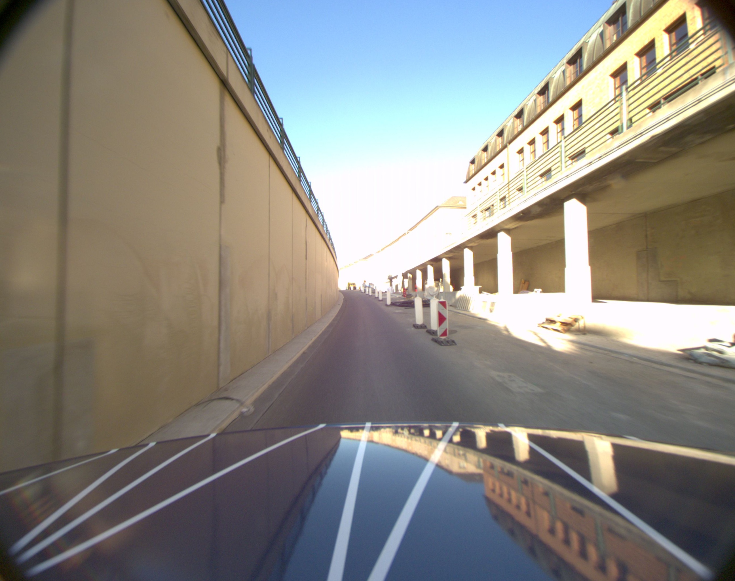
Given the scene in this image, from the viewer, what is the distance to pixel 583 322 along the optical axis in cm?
765

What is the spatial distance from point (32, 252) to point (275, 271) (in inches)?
181

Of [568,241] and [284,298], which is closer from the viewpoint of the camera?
[284,298]

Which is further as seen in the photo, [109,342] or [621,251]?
[621,251]

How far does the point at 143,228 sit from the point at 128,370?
1399 mm

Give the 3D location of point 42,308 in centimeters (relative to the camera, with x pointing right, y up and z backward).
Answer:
(-229, -10, -181)

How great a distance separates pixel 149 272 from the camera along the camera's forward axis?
2.68m

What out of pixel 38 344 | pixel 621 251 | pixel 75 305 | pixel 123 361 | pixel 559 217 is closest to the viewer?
pixel 38 344

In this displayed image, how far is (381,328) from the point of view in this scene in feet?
36.0

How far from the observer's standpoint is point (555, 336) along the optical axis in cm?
790

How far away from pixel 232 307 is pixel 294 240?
14.2 feet

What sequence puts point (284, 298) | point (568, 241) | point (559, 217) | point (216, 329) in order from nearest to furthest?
point (216, 329)
point (284, 298)
point (568, 241)
point (559, 217)

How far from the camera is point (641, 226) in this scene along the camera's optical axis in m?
10.6

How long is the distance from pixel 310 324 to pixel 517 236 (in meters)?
11.7

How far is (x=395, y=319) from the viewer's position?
1346 centimetres

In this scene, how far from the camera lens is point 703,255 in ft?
28.4

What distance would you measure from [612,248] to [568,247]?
5.90m

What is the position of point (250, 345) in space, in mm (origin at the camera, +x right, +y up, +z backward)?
(-2283, -1004, -4981)

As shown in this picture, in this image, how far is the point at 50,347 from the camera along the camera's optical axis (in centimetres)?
185

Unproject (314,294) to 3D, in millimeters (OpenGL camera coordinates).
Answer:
(-2438, -58, -11448)

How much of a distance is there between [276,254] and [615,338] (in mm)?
9117

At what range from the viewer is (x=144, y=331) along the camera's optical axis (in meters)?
2.62

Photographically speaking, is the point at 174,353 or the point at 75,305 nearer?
the point at 75,305
